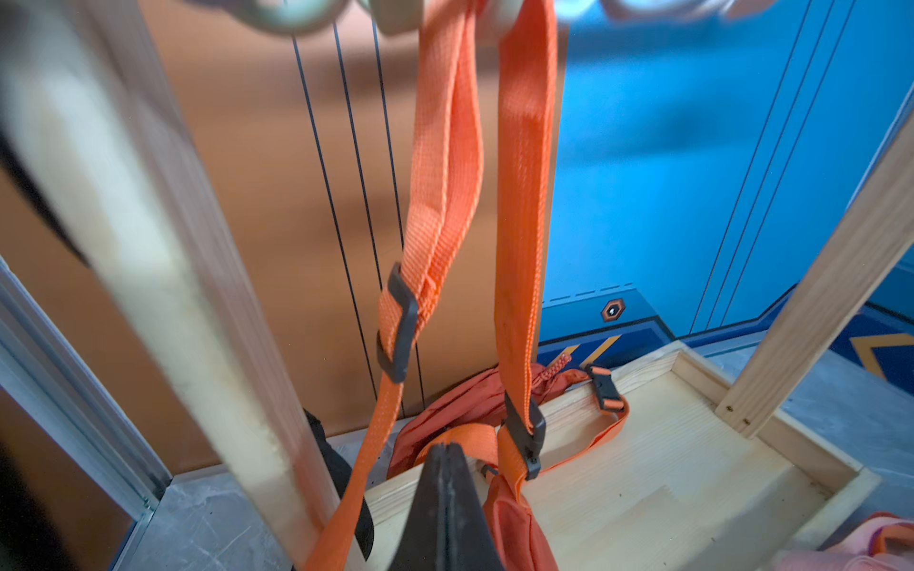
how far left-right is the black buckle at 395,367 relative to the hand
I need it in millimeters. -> 16 to the left
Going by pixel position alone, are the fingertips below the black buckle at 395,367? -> Yes.
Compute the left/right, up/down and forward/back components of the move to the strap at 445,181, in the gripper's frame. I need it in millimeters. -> 1 to the left, 71 up, 27 forward
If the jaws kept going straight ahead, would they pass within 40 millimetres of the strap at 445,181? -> No.
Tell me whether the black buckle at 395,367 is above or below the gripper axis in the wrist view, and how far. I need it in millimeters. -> 22 up
